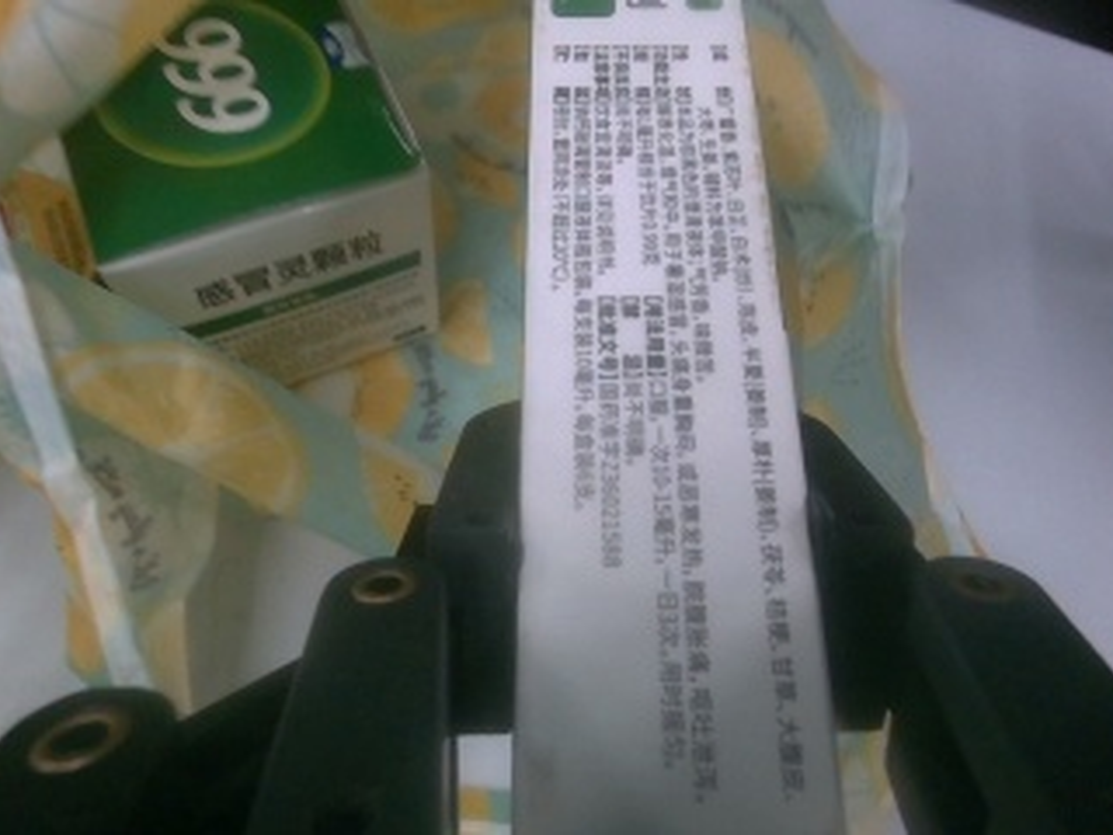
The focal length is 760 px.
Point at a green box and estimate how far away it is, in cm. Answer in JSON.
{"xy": [252, 172], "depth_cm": 17.1}
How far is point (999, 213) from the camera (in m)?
0.308
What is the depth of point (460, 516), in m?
0.069
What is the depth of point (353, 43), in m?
0.190
